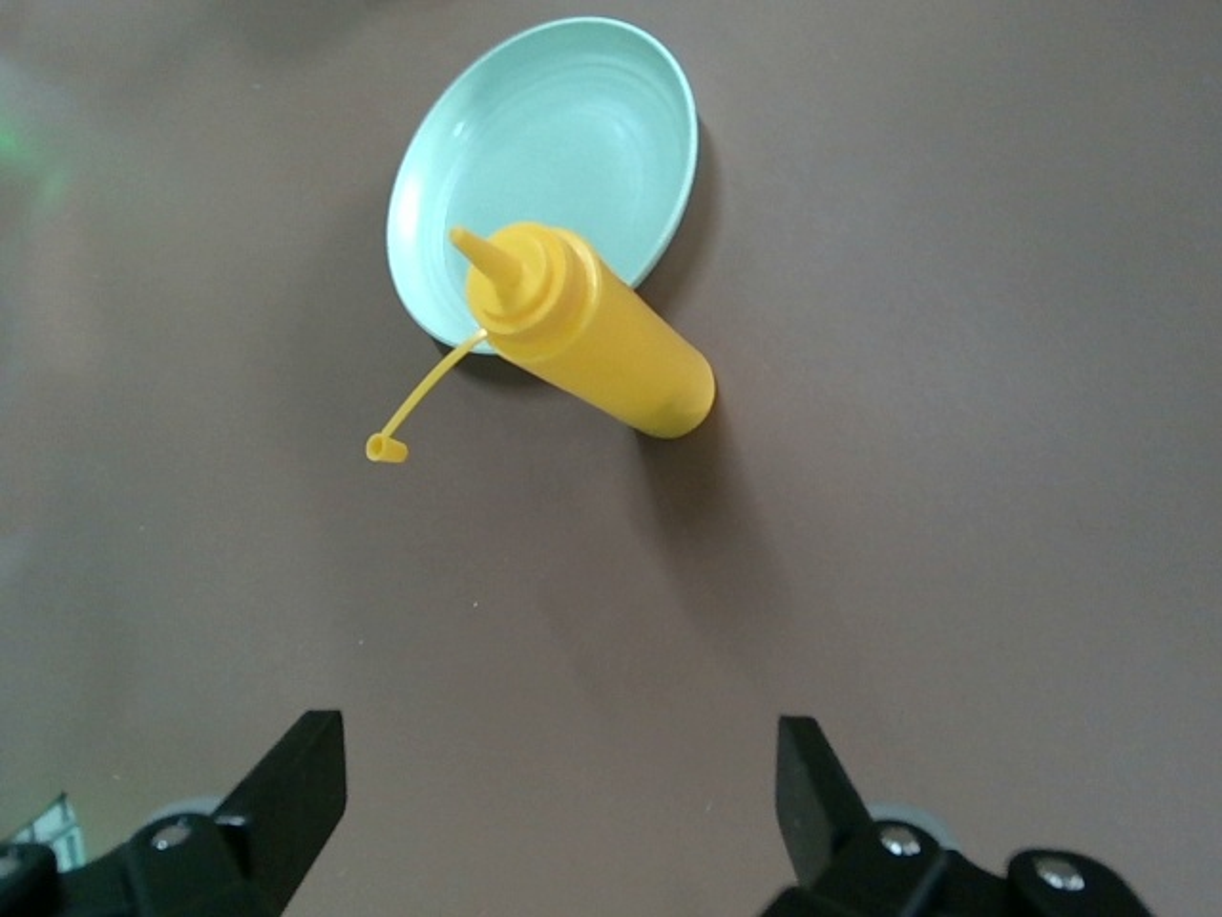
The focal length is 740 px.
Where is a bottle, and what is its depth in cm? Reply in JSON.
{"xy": [558, 314], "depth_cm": 22.9}
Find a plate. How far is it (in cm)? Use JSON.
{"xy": [566, 128], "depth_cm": 42.5}
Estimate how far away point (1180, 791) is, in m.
0.250
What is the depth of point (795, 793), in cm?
13.1
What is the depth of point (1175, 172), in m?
0.288
